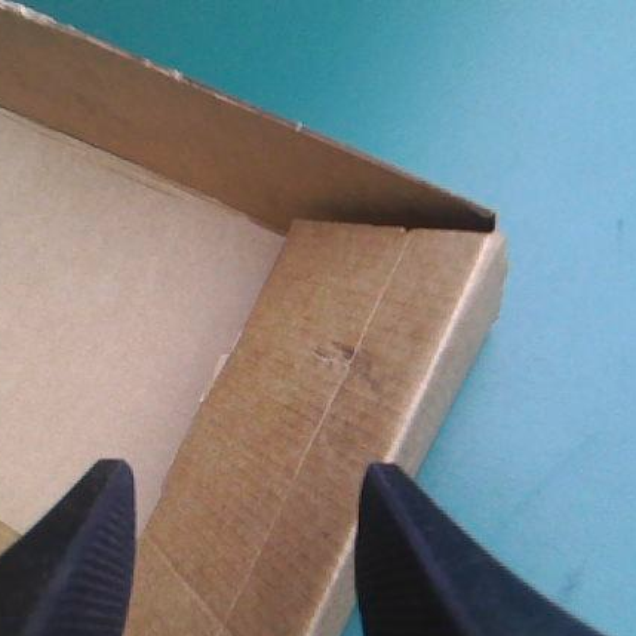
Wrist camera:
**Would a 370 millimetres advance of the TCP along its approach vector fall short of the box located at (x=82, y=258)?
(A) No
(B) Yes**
A

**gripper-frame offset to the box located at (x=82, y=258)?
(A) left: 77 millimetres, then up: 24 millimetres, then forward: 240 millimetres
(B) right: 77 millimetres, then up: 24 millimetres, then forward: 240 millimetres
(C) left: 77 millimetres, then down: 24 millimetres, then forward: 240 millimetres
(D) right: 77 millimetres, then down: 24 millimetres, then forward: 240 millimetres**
C

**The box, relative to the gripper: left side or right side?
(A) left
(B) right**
A

